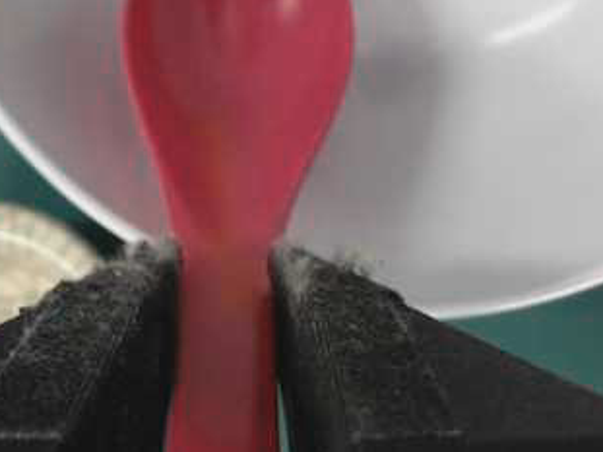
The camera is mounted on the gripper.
Q1. depth of the point at (x=539, y=111)
[cm] Return JSON.
A1. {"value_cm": 22}

Q2. Is the point at (x=101, y=175) at less than 10cm from the camera? Return JSON.
A2. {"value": false}

Q3. What is the true 3D distance from the point at (x=136, y=185) to the point at (x=344, y=156) (cm)? Return JSON.
A3. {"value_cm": 4}

Q4. Determine whether the point at (x=136, y=185) or the point at (x=410, y=392) is closer to the camera. Return JSON.
A4. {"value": "point at (x=410, y=392)"}

Q5. How far does the point at (x=446, y=173) sit from the point at (x=35, y=208) (cm)? Return JSON.
A5. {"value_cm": 10}

Q6. Give the depth of the point at (x=446, y=173) relative to the camera. [cm] Return JSON.
A6. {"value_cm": 21}

Q7. Distance of the point at (x=344, y=156) from the lens (cm)? Return JSON.
A7. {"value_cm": 22}

